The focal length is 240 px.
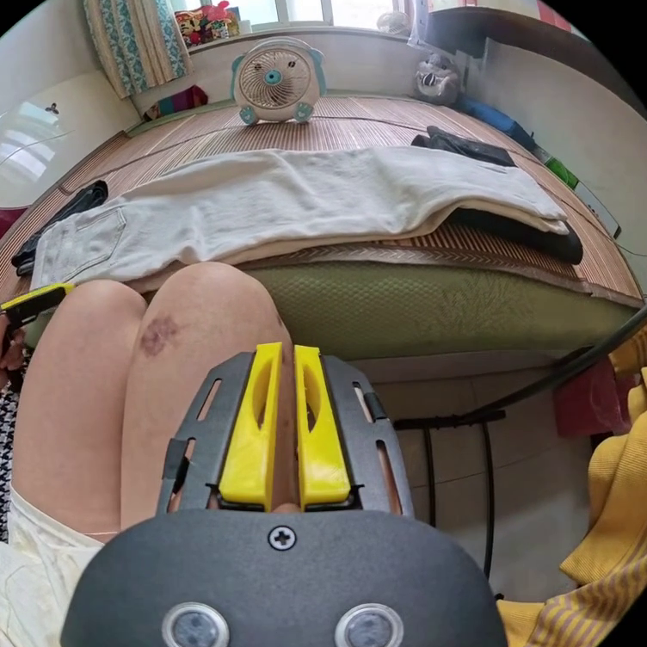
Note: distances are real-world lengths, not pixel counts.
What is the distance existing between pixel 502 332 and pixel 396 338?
0.199 meters

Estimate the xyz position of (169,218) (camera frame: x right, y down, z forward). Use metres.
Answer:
(-0.296, -0.220, 0.397)

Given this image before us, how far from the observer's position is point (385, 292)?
13.59 inches

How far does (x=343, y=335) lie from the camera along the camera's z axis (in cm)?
37.0

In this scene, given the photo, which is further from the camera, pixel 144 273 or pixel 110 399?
pixel 144 273

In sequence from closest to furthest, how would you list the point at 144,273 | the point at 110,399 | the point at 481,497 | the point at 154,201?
the point at 110,399 < the point at 144,273 < the point at 154,201 < the point at 481,497

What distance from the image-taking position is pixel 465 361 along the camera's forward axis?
2.473ft

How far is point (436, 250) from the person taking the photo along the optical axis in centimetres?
35.0

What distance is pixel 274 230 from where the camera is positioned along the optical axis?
34.8 centimetres

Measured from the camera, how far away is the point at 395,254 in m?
0.348

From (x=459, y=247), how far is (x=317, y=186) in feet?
0.871

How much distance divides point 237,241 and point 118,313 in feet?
0.668

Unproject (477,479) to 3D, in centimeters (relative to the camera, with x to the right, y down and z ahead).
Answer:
(56.8, 51.9, 65.0)

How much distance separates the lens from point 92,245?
35.2cm

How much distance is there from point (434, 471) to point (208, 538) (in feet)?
2.861

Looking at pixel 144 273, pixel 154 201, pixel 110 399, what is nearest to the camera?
pixel 110 399

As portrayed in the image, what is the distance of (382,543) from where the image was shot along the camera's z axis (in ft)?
0.129

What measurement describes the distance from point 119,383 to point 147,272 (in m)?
0.197

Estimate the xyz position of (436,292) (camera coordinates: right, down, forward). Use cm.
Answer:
(16.9, -4.8, 34.5)

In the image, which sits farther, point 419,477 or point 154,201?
point 419,477

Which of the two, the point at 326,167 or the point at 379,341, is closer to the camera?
the point at 379,341

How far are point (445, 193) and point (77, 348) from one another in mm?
537

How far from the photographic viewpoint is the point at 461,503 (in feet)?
1.997
